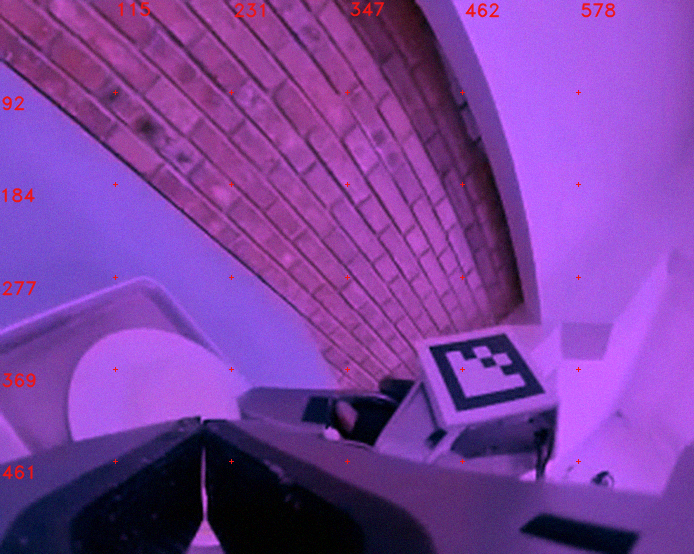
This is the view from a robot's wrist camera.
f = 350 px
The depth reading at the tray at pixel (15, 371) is 13.0 cm.
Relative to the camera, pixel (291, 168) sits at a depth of 78.5 cm.
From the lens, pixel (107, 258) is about 32.2 cm away.
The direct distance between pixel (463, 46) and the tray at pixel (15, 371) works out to 90.2 cm.
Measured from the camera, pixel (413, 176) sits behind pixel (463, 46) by 27.4 cm.
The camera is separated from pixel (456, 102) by 92.3 cm.
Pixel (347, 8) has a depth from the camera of 65.0 cm.
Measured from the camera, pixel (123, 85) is 50.6 cm away.
